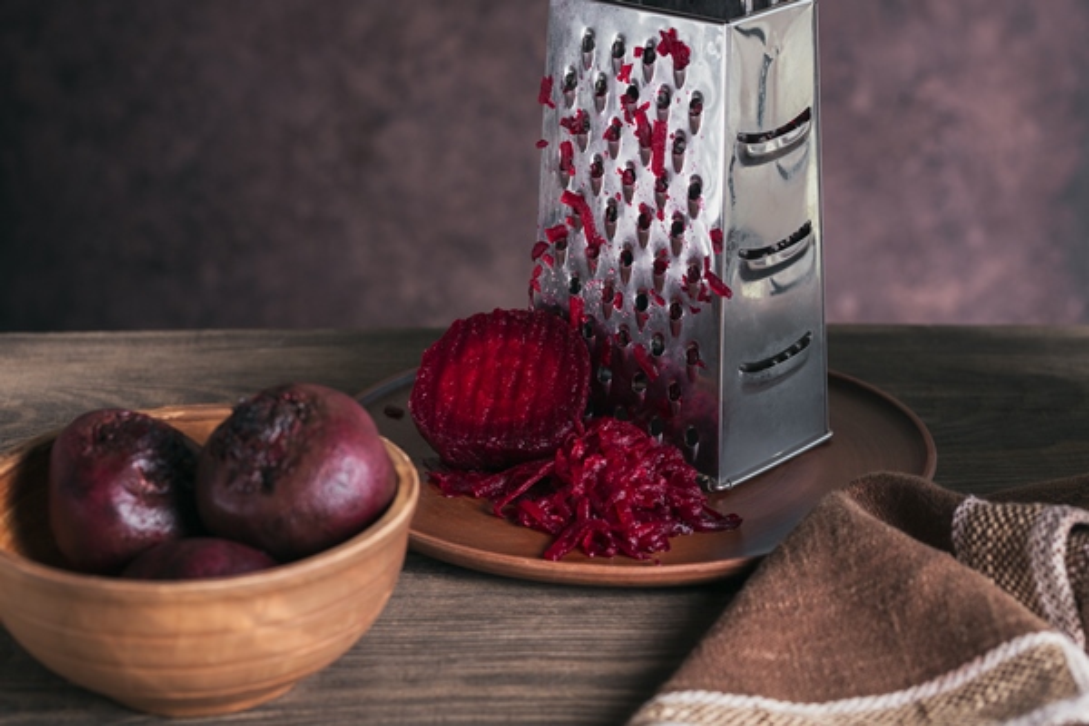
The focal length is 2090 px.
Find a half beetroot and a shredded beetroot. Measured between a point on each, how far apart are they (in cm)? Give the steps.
Half beetroot: pixel (501, 389), depth ≈ 92.9 cm
Shredded beetroot: pixel (598, 494), depth ≈ 87.0 cm
Gap in the image plane ≈ 5.9 cm
Depth gap = 92.9 − 87.0 = 5.9 cm
Total distance = √(gap in the image plane² + depth gap²) = √(5.9² + 5.9²) = 8.3 cm
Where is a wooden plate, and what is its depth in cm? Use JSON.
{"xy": [697, 552], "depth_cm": 84.6}
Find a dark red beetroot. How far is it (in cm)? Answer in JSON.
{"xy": [294, 472], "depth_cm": 72.6}
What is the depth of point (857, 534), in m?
0.796
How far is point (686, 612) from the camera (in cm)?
81.8
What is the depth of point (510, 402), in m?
0.927
